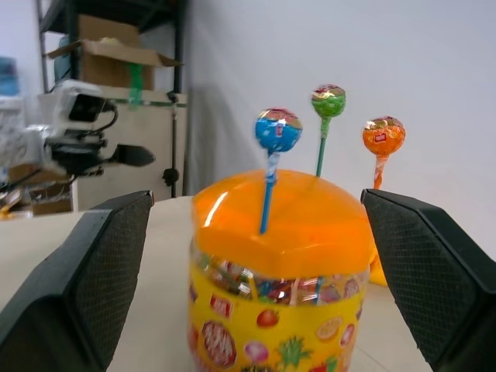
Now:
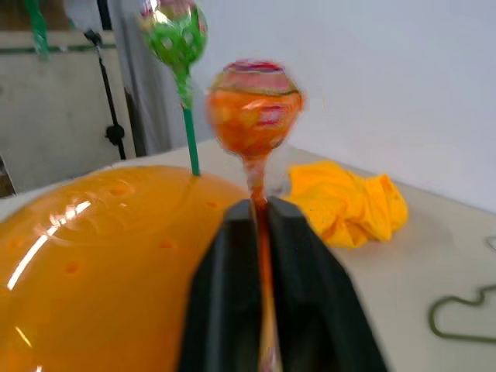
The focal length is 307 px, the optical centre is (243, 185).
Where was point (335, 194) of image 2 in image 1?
hidden
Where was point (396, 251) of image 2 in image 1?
hidden
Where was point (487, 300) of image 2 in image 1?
out of view
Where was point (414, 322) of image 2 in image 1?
hidden
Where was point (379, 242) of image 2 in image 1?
hidden
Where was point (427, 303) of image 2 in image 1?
hidden
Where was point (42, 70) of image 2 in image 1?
[126, 117]
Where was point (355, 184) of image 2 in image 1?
hidden
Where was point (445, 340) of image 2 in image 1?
out of view
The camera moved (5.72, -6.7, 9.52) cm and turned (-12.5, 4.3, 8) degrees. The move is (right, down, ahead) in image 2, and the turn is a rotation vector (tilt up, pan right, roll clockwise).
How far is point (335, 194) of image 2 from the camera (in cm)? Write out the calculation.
Match in image 1: hidden, so can't triangulate
Depth by eye: about 43.4 cm
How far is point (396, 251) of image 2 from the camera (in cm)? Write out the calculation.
Match in image 1: hidden, so can't triangulate
Depth by eye: about 42.1 cm
